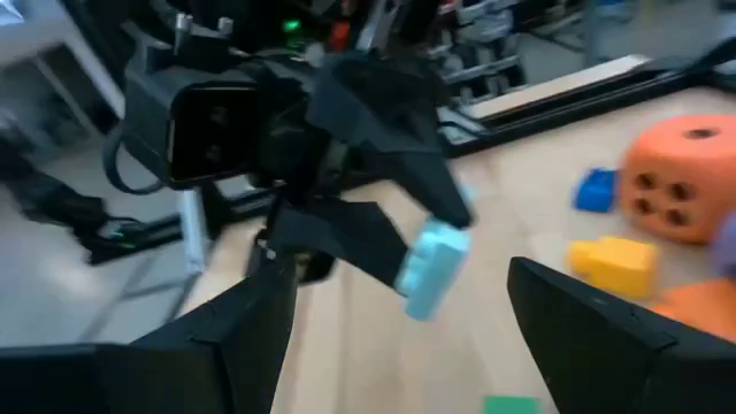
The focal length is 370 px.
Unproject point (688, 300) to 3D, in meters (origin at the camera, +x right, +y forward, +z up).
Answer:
(0.204, 0.235, -0.059)

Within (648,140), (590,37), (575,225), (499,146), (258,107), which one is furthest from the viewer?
(590,37)

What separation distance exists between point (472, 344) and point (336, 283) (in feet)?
0.55

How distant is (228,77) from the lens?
0.15 meters

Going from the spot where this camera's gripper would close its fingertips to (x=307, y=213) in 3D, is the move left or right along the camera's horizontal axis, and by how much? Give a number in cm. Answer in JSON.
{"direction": "left", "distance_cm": 3.9}

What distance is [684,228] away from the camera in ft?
0.96

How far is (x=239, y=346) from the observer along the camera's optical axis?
0.227 ft

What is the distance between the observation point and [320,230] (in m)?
0.17

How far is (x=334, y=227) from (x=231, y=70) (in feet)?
0.27

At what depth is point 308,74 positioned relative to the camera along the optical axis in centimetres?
17.8

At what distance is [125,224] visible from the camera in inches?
26.96

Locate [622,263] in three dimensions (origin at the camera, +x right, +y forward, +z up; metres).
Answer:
(0.188, 0.274, -0.041)

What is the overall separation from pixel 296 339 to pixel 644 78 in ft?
1.92

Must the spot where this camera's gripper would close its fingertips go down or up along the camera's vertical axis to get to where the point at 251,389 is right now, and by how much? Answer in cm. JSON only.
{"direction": "down", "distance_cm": 1.8}

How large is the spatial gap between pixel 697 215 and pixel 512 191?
18.2 cm

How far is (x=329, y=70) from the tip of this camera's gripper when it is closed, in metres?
0.08

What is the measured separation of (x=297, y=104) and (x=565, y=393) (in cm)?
14.9

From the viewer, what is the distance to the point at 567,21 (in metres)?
3.49

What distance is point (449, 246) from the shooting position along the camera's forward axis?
0.12 metres

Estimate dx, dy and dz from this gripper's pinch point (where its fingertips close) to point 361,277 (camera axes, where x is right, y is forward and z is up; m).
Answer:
(-0.019, 0.297, -0.057)

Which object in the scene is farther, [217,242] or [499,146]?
[217,242]

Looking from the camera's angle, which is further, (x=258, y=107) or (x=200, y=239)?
(x=200, y=239)

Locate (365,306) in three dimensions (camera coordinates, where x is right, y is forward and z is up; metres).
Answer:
(-0.004, 0.370, -0.097)

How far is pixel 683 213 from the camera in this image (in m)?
0.29

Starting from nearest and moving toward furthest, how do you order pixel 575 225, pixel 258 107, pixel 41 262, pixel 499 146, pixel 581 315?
pixel 581 315 → pixel 258 107 → pixel 575 225 → pixel 499 146 → pixel 41 262

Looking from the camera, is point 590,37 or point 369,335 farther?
point 590,37

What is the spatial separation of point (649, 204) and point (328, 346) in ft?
1.02
